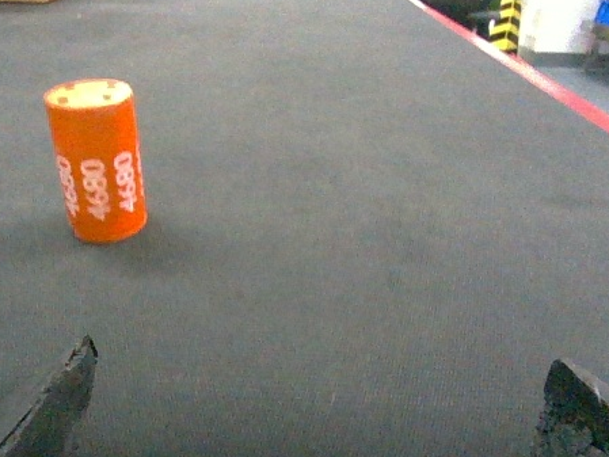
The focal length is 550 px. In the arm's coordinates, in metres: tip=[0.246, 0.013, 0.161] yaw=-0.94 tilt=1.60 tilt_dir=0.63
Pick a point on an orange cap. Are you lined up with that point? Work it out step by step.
Orange cap: at (96, 162)
Going straight down, the gripper lands: below the image
Offset right in the image ≈ -0.093 m
Offset up in the image ≈ 0.196 m
Image right, in the arm's axes = (cos(yaw), sin(yaw)) = (cos(-0.94), sin(-0.94)) = (0.590, -0.808)
Image up, in the arm's axes = (-sin(yaw), cos(yaw)) = (0.808, 0.590)
Move = offset right * image right + offset up * image up = -0.093 * (0.590, -0.808) + 0.196 * (0.808, 0.590) = (0.103, 0.191) m
Goal = tip + move = (0.246, 0.013) + (0.103, 0.191) = (0.349, 0.204) m
Length of the move = sqrt(0.103^2 + 0.191^2) = 0.217 m
Lined up (within 0.02 m)? 0.217 >= 0.02, so no
